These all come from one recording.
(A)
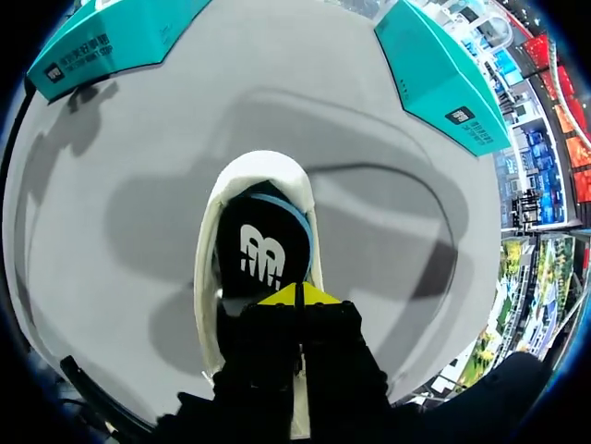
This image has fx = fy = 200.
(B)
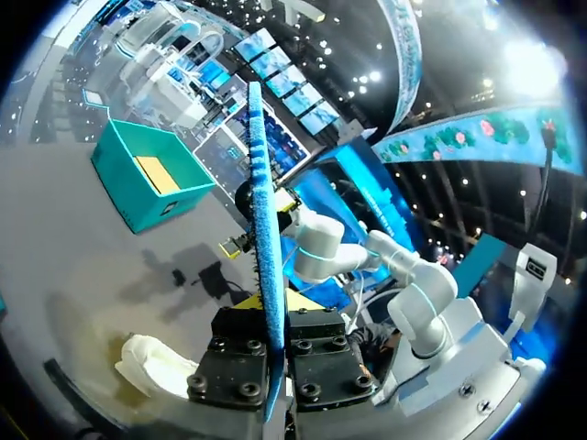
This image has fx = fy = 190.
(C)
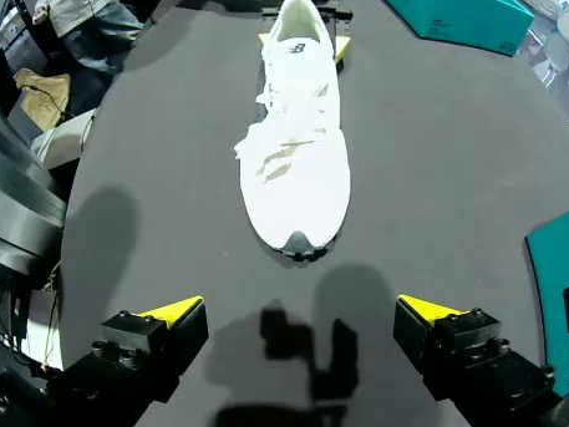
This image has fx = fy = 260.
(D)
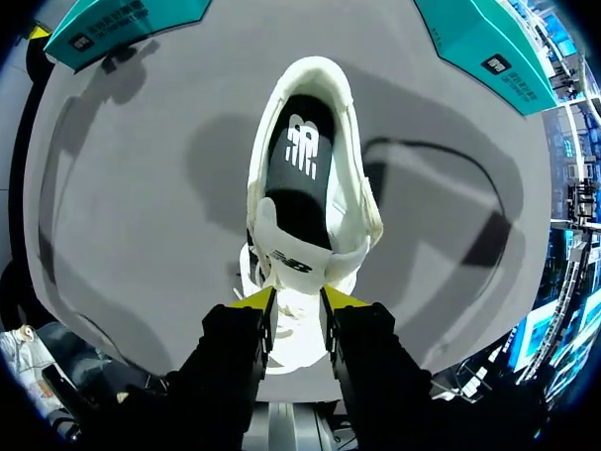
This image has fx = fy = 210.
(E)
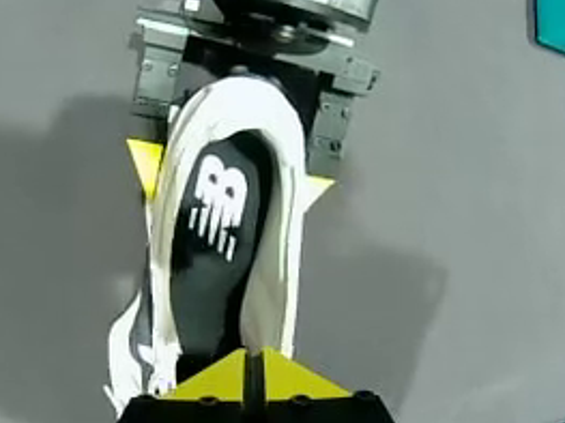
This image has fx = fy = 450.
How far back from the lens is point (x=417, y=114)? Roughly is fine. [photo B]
3753 mm
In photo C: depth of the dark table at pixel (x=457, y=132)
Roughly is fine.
290 mm
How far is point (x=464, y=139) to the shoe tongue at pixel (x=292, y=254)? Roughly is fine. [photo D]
332 mm
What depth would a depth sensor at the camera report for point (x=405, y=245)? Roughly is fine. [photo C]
243 mm
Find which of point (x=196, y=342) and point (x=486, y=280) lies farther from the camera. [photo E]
Point (x=486, y=280)
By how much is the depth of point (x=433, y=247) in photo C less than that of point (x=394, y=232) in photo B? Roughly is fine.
2327 mm
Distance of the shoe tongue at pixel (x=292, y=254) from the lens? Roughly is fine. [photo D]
113 mm
